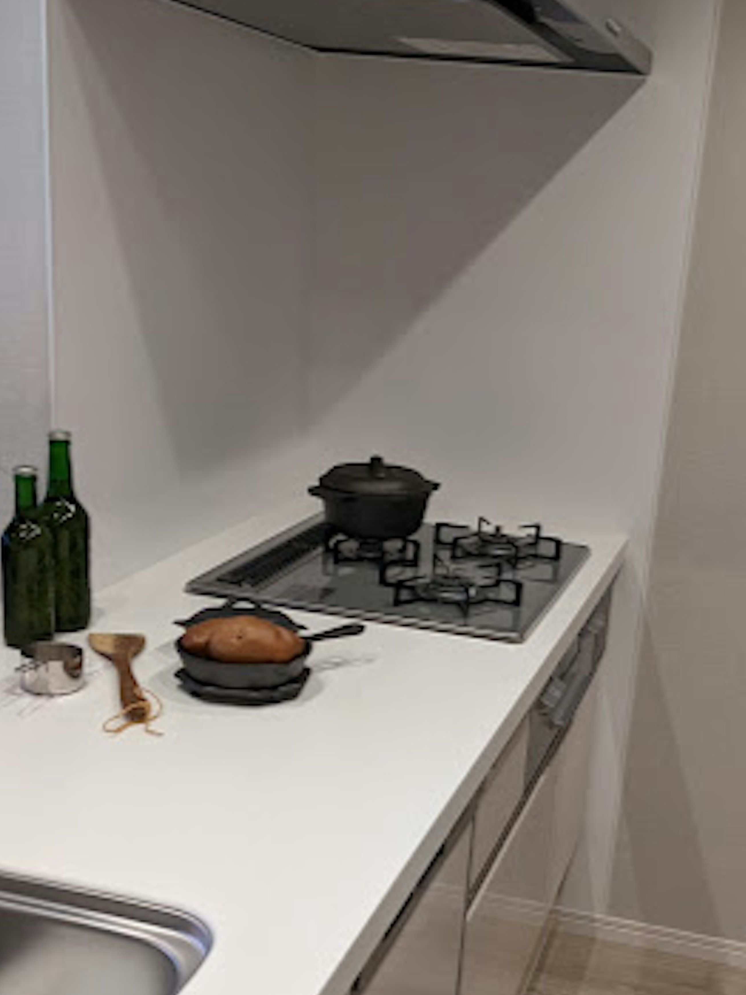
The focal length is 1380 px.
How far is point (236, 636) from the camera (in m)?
1.731
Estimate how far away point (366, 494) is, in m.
2.416
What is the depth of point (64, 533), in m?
1.892
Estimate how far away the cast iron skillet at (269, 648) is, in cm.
172.1
